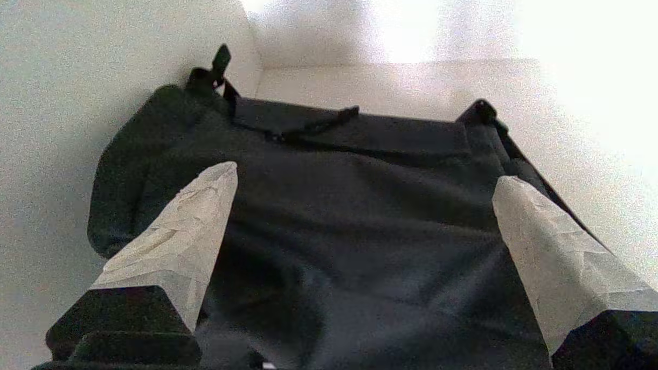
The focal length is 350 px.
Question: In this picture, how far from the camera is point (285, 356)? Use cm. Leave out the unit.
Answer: 21.7

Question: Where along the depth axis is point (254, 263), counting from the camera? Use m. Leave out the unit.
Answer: 0.216

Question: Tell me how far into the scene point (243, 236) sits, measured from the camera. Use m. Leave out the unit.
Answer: 0.218

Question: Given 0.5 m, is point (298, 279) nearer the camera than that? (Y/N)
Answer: Y

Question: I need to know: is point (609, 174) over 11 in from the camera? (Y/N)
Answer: Y

